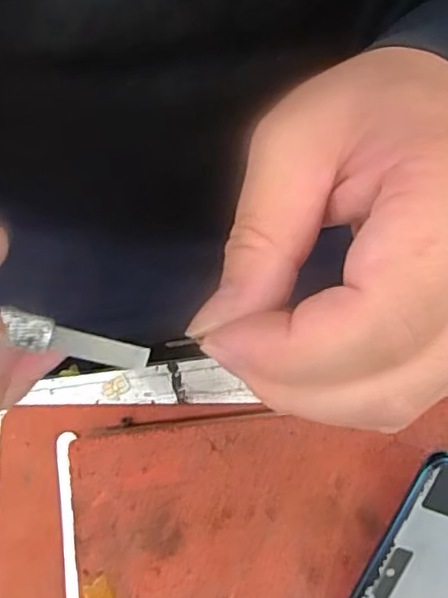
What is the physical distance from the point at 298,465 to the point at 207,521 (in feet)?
0.144

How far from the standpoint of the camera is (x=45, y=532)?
0.276 m

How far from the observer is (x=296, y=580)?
0.238 metres

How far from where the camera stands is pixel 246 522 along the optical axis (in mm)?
241

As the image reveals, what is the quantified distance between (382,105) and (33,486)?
0.230 meters

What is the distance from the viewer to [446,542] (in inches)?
8.40

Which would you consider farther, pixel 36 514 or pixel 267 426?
pixel 36 514

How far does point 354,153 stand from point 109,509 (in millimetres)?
179

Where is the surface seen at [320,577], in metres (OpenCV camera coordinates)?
(0.040, 0.114, 0.237)

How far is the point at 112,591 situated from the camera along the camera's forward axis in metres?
0.242

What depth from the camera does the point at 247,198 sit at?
15.5cm

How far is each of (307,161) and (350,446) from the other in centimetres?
13.5

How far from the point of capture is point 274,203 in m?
0.150

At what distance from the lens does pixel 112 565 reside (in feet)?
0.798

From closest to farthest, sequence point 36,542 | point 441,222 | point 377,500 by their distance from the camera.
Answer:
point 441,222 < point 377,500 < point 36,542

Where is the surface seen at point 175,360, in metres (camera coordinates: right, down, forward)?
(-0.022, 0.029, 0.277)

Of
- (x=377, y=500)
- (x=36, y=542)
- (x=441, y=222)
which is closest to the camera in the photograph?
(x=441, y=222)

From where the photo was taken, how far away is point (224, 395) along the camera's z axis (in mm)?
276

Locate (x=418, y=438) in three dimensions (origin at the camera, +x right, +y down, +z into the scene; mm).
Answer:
(83, 58, 237)

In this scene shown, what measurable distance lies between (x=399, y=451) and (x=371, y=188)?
0.140 meters

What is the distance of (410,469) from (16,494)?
0.585ft

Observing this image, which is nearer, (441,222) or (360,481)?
(441,222)
